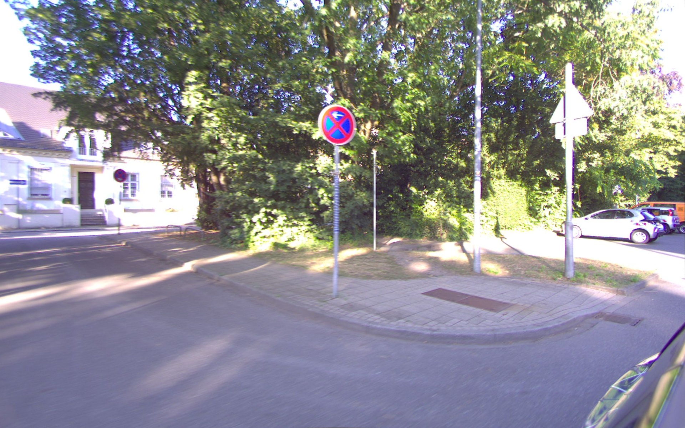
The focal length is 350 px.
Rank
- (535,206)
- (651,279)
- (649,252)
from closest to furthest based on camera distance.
(651,279) → (649,252) → (535,206)

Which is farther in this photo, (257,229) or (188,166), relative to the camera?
(188,166)

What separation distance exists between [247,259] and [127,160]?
24931 millimetres

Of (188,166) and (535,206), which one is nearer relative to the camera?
(188,166)

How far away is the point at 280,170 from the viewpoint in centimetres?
1018

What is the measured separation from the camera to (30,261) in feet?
27.4

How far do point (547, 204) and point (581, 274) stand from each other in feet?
57.8

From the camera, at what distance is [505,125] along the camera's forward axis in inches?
696

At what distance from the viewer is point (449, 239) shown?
1405cm

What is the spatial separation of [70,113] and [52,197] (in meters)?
15.6

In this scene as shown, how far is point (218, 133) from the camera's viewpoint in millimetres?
10923

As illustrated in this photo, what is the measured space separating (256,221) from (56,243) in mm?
7732

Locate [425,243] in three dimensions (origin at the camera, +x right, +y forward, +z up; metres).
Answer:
(3.10, 12.64, -1.13)

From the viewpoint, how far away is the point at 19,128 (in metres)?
25.6

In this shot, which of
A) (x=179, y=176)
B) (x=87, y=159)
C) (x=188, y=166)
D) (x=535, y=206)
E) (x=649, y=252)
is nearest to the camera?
(x=649, y=252)

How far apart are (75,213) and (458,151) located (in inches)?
967

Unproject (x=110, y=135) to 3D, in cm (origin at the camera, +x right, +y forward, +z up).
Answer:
(-1104, 1719, 349)

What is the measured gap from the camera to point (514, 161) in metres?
16.6

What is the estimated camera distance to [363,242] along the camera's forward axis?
11816 millimetres

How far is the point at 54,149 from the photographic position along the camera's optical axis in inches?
985

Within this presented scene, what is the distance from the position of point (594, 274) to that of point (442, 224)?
22.6ft

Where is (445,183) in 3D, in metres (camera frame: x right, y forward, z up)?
(4.87, 16.02, 1.14)

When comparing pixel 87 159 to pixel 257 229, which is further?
pixel 87 159
